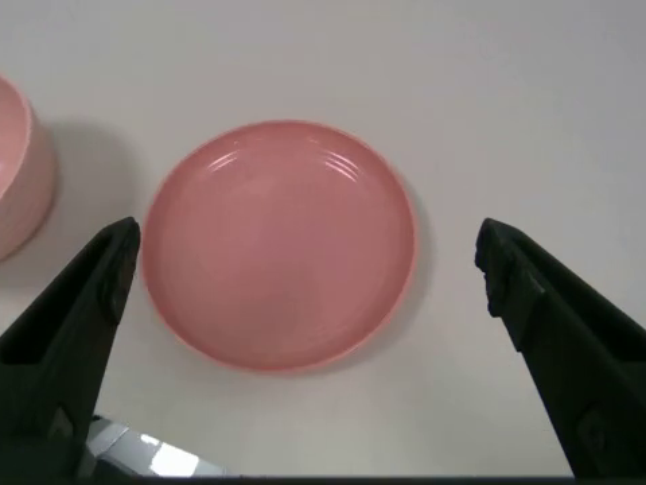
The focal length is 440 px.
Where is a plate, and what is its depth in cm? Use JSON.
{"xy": [276, 243], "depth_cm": 28.6}
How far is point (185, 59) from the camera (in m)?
0.36
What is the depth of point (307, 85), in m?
0.33
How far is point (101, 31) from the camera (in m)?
0.39
